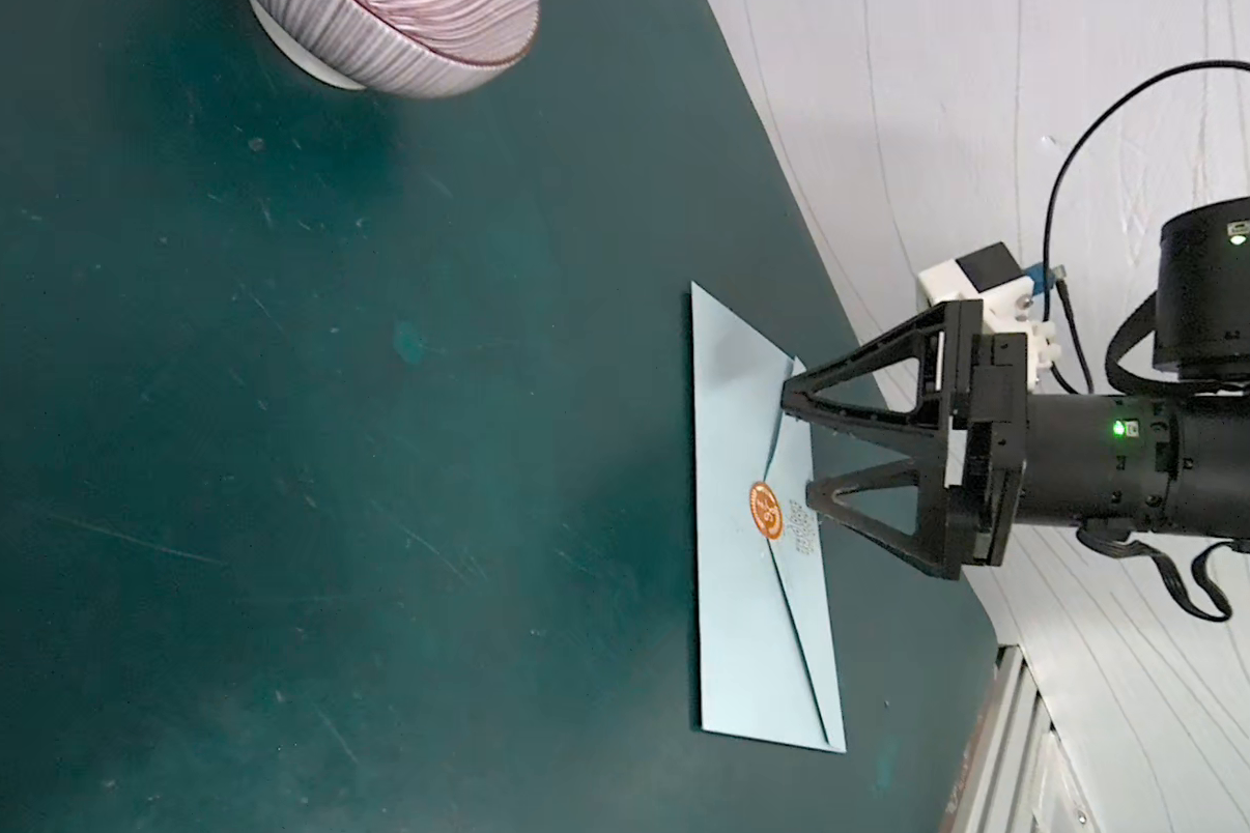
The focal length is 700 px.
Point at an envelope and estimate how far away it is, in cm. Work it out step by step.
Pixel: (766, 609)
Endpoints: (753, 329), (774, 742)
Size in the image = sqrt((774 - 753)**2 + (742 - 329)**2) = 414 px
True size ~ 21.6 cm
Depth = focal length * true size / size in the image = 700 * 21.6 / 414 = 36.5 cm
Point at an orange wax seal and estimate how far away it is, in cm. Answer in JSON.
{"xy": [766, 510], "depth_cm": 36.9}
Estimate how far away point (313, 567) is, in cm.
19.5
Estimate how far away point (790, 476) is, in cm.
39.5
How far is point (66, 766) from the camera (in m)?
0.15
